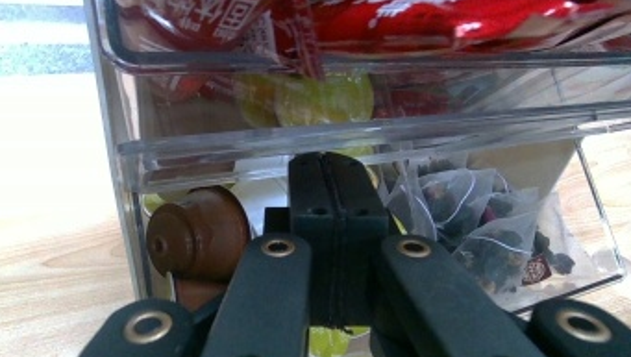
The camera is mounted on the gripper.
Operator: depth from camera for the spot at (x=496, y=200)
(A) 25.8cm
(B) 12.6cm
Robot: A
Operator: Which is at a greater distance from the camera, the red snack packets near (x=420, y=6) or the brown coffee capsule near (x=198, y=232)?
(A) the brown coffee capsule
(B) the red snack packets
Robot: A
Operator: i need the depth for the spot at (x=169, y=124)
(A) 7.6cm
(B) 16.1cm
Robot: B
